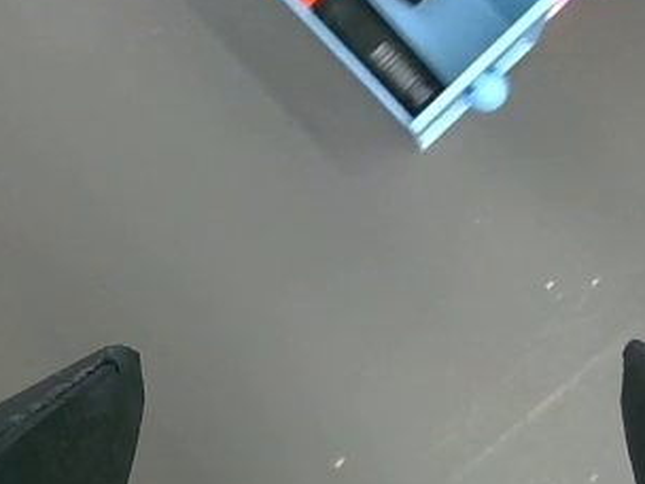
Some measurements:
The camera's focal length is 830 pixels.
1. The spot at pixel (x=185, y=219) is how far from the camera, in inches? Leave out the unit.
15.9
2. Camera distance of the spot at pixel (x=287, y=406), in inches? Leave out the unit.
15.6
3. Checking: how far is the spot at pixel (x=102, y=200) from my camera right now, in inches? Leave out the unit.
16.1
4. How far is the spot at pixel (x=554, y=71) from me, looking through this camera, in inches? Leave out the unit.
15.3
5. I want to know how far the spot at pixel (x=397, y=323) is from the camera. Measure in inches. Leave out the unit.
15.5
6. Where along the depth axis is the spot at pixel (x=421, y=404), counting from the camera, in inches? Leave out the unit.
15.4
7. Along the viewing direction, how far away is the spot at pixel (x=175, y=215), in inches? Leave out the unit.
16.0
8. how far away is the spot at pixel (x=185, y=219) from the spot at pixel (x=397, y=323)
Measure in inches. Leave out the unit.
4.5
